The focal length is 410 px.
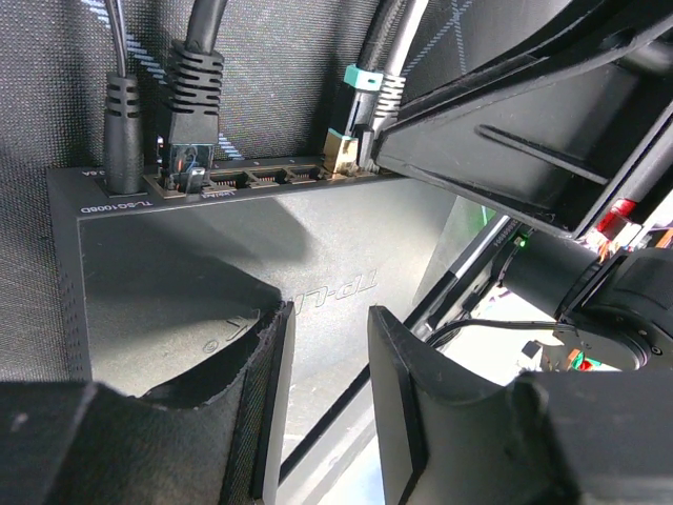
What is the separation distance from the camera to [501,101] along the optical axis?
0.137m

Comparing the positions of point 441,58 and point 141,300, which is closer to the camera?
point 141,300

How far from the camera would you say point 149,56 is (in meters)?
0.099

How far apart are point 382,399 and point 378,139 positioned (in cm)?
8.9

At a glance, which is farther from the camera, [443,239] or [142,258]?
[443,239]

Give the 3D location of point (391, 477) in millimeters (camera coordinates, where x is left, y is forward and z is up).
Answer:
(-11, 86, -46)

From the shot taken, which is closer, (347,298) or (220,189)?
(220,189)

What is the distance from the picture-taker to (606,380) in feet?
0.112

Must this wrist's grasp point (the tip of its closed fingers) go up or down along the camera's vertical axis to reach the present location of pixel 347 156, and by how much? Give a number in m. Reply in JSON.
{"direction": "up", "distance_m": 0.053}

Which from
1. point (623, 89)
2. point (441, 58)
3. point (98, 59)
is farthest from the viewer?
point (441, 58)

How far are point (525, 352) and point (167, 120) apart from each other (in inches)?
30.25

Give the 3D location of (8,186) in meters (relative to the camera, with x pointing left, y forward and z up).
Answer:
(0.075, 0.094, 0.016)

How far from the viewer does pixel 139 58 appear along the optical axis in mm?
98

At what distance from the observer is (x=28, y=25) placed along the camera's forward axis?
8.2 centimetres

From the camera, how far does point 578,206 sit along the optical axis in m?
0.149

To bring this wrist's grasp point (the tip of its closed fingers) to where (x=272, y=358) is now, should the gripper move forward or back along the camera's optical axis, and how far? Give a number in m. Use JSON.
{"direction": "back", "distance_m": 0.050}

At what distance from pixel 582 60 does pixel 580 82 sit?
11 millimetres

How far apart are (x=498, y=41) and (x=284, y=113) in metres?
0.123

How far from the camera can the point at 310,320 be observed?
0.168m

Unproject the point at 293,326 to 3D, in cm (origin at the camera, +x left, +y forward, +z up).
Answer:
(1.6, 14.8, -2.6)

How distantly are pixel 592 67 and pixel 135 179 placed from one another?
13.4cm

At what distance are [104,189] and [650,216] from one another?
18.0 cm

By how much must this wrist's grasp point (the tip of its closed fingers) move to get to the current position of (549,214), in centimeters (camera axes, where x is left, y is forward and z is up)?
(-8.4, 0.7, 3.4)

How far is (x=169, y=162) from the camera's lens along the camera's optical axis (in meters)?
0.101

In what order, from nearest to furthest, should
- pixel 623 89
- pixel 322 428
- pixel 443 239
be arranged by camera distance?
pixel 623 89 < pixel 443 239 < pixel 322 428

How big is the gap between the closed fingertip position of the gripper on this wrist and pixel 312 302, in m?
0.012

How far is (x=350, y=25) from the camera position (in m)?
0.133
